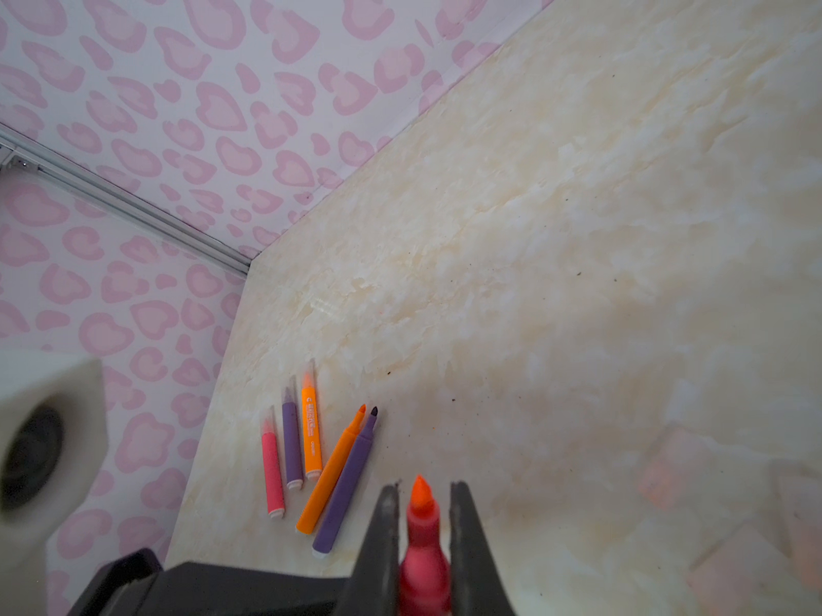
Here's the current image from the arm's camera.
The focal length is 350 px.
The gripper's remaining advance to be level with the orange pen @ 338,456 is 16.8 cm.
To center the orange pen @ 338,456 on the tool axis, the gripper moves 7.3 cm left and 17.2 cm down.
